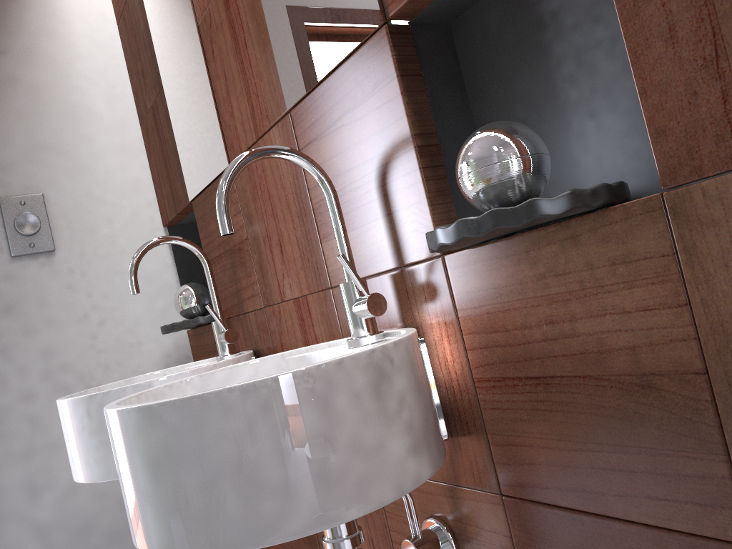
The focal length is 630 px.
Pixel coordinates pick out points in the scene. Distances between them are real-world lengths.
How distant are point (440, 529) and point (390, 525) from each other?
0.17 m

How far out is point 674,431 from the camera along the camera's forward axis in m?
0.59

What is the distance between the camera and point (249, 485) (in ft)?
2.11

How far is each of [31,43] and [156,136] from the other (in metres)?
0.45

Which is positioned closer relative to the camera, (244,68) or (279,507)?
(279,507)

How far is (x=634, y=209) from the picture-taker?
1.92 ft

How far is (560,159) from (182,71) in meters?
1.05

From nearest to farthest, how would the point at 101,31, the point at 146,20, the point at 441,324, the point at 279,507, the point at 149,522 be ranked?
the point at 279,507 → the point at 149,522 → the point at 441,324 → the point at 146,20 → the point at 101,31

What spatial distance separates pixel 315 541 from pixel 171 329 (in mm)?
666

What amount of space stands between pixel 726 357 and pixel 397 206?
47 cm

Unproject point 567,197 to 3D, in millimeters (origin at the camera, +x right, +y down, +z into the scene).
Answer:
(189, -72, 593)

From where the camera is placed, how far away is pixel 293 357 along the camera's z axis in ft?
3.42

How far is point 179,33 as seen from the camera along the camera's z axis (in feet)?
4.86

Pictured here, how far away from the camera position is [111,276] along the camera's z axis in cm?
181

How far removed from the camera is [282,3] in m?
1.05

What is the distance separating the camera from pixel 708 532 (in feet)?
1.90

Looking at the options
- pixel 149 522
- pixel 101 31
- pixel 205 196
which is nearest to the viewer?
pixel 149 522

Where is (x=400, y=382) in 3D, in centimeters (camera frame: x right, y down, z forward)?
(4, 12, 73)

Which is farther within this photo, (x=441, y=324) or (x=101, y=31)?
(x=101, y=31)

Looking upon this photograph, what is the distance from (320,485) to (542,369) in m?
0.28

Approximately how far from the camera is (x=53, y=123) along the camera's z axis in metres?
1.80

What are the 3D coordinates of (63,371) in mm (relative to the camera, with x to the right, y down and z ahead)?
(-819, 262, 1715)

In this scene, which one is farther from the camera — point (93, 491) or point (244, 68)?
point (93, 491)
